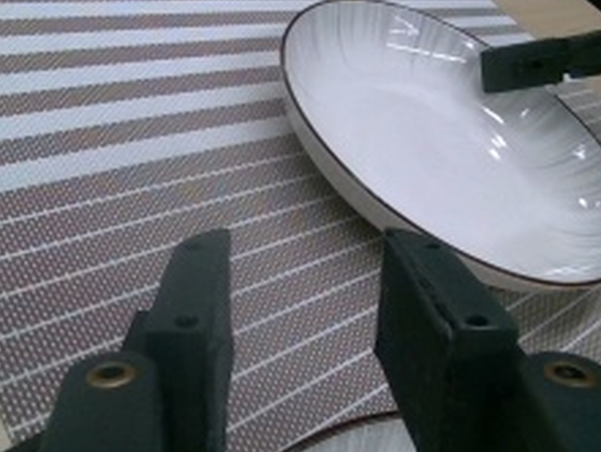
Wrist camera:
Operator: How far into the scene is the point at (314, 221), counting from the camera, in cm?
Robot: 23.8 centimetres or so.
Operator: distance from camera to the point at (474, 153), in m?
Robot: Close to 0.314 metres.
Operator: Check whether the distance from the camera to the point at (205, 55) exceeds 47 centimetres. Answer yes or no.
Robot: No.
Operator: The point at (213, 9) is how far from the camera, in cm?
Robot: Approximately 31.1 centimetres.
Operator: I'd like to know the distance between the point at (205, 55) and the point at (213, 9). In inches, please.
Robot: 1.7 inches or so.
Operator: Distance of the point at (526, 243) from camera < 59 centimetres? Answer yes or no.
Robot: Yes.
